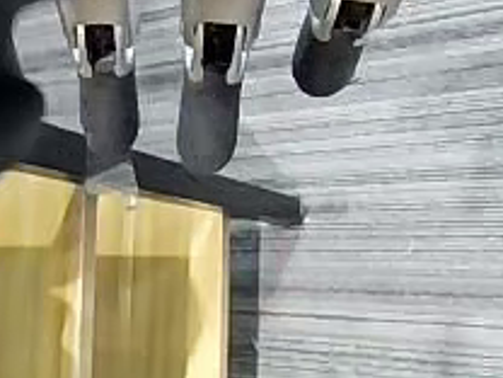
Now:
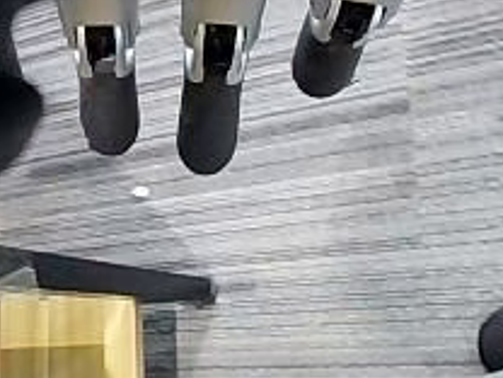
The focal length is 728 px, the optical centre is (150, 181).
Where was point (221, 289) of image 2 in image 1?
[310, 210]
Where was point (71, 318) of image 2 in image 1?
[157, 229]
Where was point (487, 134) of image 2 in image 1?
out of view
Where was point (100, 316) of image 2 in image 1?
[187, 228]
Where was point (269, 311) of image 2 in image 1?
[359, 235]
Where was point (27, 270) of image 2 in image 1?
[128, 167]
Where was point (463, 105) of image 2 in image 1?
out of view
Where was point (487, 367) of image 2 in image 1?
out of view
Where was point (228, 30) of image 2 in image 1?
on the gripper
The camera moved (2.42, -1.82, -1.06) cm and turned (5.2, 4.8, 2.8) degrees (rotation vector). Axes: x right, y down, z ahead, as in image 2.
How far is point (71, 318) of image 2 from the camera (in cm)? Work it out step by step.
Same point in image 1: (157, 229)
Lens distortion: small
Without the rotation = (157, 229) rotated by (-5.2, -4.8, -2.8) degrees = (100, 297)
Shift in x = 100 − 71 = 29 px
Pixels from centre = 100 − 150 = -50 px
Depth = (focal length × move right − pixels from centre × move ahead) ÷ shift = (728 × 2.42 − (-50) × (-1.06)) ÷ 29 = (1761.76 − 53) ÷ 29 = 1708.76 ÷ 29 = 58.9 cm
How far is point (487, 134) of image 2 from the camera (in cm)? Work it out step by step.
Same point in image 1: out of view, so can't triangulate
Estimated depth ≈ 54.7 cm
